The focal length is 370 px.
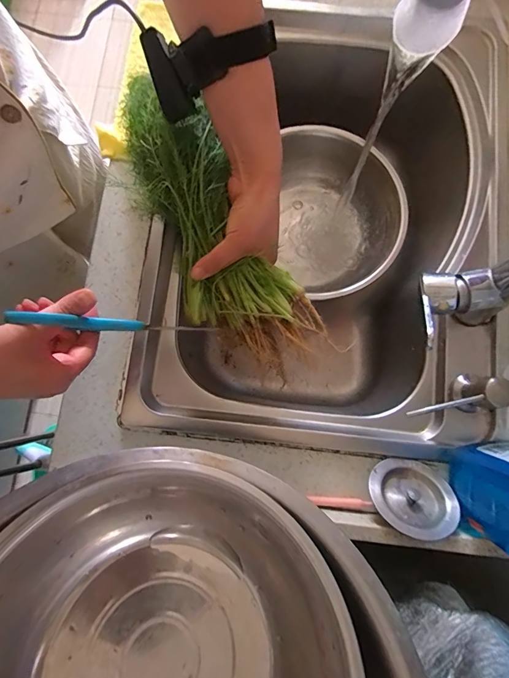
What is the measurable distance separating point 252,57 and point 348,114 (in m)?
0.34

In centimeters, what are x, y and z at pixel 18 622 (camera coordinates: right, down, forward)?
(-17.7, 21.2, 27.9)

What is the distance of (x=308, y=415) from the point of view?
426 mm

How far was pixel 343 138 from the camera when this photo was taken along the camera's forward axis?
0.56 meters

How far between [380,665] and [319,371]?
383mm

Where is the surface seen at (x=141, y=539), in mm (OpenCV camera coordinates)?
(-104, 186, 345)

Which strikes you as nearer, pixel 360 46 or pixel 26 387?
pixel 26 387

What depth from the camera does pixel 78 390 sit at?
1.379 feet

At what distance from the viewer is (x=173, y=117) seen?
35.7 cm

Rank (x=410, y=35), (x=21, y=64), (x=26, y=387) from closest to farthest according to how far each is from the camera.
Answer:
(x=410, y=35) < (x=26, y=387) < (x=21, y=64)

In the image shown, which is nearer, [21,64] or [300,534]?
[300,534]

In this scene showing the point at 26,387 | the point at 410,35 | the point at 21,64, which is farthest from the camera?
the point at 21,64

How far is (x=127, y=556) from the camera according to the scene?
341 mm

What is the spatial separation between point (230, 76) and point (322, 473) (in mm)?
389

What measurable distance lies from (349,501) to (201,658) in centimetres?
19.3

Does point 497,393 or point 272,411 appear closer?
point 497,393

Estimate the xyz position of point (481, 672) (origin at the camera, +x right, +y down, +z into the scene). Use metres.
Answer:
(0.154, 0.227, 0.253)

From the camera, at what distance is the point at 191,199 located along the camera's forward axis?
0.37 m

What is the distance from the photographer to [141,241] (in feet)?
1.47

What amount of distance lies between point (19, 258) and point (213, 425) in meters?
0.31

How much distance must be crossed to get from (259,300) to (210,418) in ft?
0.49

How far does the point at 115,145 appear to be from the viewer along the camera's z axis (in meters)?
0.46

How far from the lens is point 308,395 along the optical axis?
583mm
